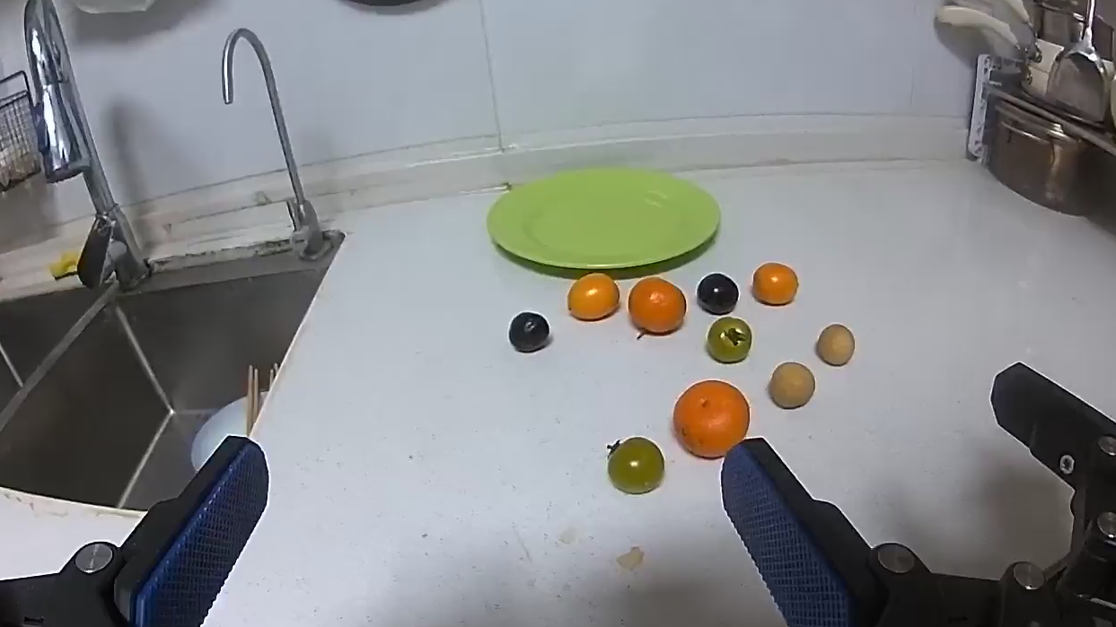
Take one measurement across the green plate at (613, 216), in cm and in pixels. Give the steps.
Real size ≈ 21.6 cm
Opposite edges: (488, 225), (719, 212)
Apparent size = √((719 − 488)² + (225 − 212)²) = 231 px
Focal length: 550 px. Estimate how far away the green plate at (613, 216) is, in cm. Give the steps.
Distance from the camera = focal length × real size ÷ apparent size = 550 × 21.6 ÷ 231 = 51.4 cm
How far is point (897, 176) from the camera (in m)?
0.55
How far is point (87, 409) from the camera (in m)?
0.51
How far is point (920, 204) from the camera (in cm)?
48.6
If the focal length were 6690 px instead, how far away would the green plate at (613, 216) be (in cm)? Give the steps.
Distance from the camera = focal length × real size ÷ apparent size = 6690 × 21.6 ÷ 231 = 625.6 cm
